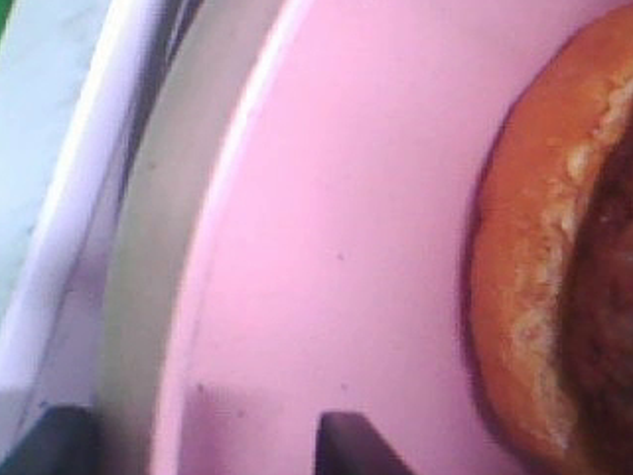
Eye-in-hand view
camera to the pink plate at (353, 182) longer than camera to the surface at (511, 115)?
[A] No [B] Yes

A

camera to the surface at (81, 148) longer than camera to the surface at (537, 280)?
[A] Yes [B] No

B

camera to the surface at (424, 62) longer than camera to the surface at (235, 111)?
[A] No [B] Yes

B

camera to the surface at (200, 111) longer than camera to the surface at (450, 30)?
[A] No [B] Yes

A

I'd like to know the distance between the surface at (424, 62) and the surface at (235, 111).
[A] 178 mm [B] 117 mm [C] 50 mm [D] 76 mm

D

what is distance between the surface at (511, 115) and the pink plate at (353, 182)
[A] 14 mm [B] 42 mm [C] 24 mm [D] 74 mm

B

